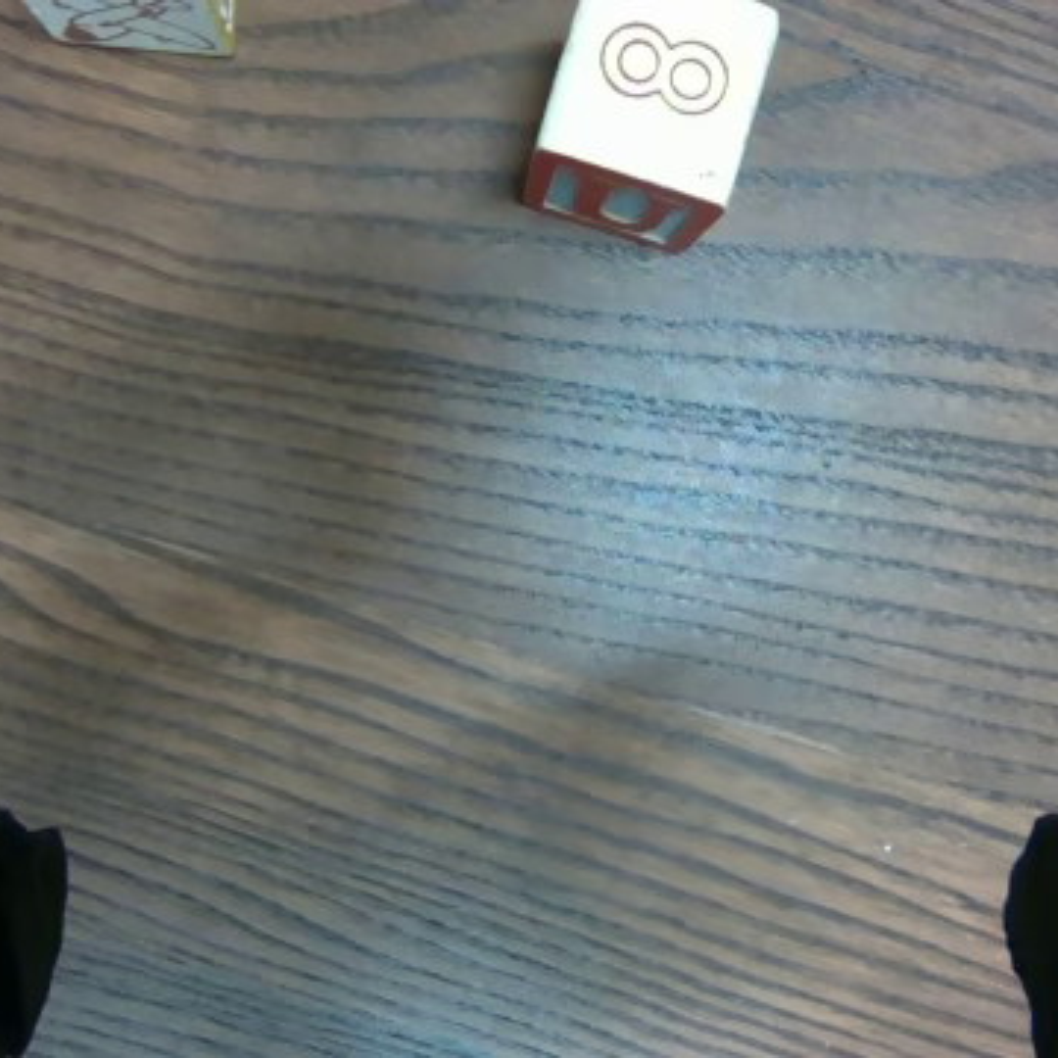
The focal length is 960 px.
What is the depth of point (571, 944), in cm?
17.5
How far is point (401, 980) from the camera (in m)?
0.174
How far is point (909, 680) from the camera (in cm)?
17.6
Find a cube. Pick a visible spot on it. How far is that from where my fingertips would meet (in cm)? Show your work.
Where the fingertips would meet: at (490, 870), depth: about 9.5 cm
Cube: at (662, 69), depth: about 13.9 cm
Ahead = object depth - fingertip depth = 13.9 - 9.5 = 4.4 cm
Right of the fingertips: about 2.5 cm
Down from the fingertips: about -10.1 cm
Straight-line distance = sqrt(ahead^2 + right^2 + down^2) = sqrt(4.4^2 + 2.5^2 + (-10.1)^2) = 11.3 cm
